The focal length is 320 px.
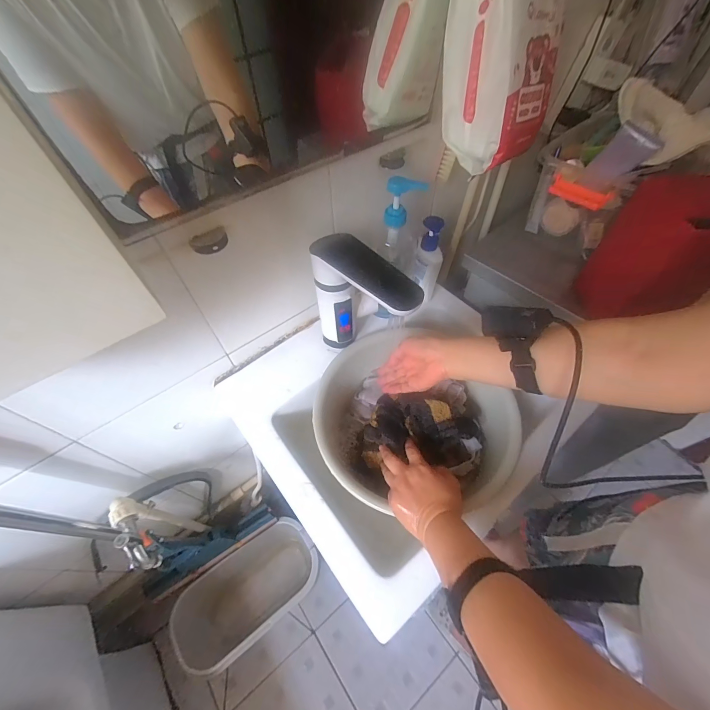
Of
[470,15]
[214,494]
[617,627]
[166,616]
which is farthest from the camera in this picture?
[166,616]

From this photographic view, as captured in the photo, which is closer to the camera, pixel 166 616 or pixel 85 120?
pixel 85 120

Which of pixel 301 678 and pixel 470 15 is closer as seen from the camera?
pixel 470 15

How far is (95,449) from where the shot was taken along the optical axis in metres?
0.529

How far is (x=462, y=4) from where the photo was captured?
396 millimetres

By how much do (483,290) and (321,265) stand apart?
389 millimetres

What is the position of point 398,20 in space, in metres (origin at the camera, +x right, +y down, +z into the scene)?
(0.060, -0.466, 0.457)

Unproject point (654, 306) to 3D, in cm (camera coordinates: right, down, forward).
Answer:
(44.8, -7.2, 48.1)

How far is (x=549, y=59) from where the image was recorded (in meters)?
0.446

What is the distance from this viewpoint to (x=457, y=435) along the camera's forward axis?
51.3 centimetres

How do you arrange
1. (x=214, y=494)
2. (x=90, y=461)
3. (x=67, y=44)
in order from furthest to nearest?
(x=214, y=494) > (x=67, y=44) > (x=90, y=461)

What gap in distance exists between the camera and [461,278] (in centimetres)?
81.5

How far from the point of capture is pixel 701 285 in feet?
1.429

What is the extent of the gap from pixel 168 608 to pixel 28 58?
139.6 cm

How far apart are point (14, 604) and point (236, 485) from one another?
45.6 cm

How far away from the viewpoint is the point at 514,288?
634 millimetres

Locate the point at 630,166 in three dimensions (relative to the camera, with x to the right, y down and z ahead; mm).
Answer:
(424, -290, 498)

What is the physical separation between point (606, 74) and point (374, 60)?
53.3cm

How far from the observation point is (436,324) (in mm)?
685

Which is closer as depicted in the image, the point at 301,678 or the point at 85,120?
the point at 85,120

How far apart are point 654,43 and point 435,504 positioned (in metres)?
1.005

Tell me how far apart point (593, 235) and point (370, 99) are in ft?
1.566

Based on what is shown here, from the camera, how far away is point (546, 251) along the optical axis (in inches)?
26.76
